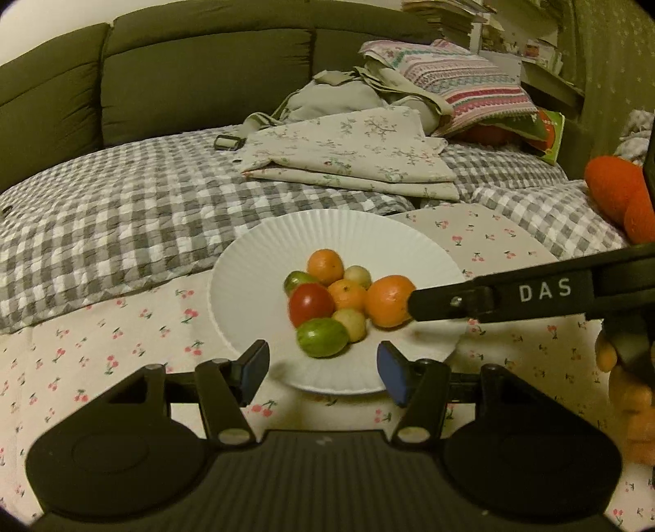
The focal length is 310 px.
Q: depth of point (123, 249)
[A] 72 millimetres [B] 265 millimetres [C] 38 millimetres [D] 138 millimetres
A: B
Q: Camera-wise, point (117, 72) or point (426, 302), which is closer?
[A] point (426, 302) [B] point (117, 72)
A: A
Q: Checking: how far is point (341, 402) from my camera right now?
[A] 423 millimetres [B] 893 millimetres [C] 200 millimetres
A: C
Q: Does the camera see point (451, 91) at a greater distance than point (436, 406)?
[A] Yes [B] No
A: A
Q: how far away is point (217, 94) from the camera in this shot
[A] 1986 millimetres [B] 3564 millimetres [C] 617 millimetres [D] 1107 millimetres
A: C
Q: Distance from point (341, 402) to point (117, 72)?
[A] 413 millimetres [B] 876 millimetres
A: B
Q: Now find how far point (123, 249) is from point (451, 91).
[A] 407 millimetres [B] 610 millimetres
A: B
